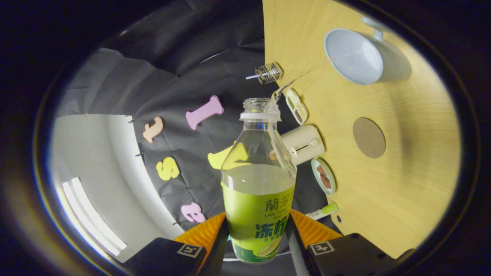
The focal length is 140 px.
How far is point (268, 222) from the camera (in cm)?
9.2
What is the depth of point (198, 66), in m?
0.758
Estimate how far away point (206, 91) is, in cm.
82.5
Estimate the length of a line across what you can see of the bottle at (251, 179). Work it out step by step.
True span ≈ 5.3 cm
Opposite edges: (222, 176), (294, 185)
Span in pixels = √((294 - 222)² + (185 - 176)²) = 73 px
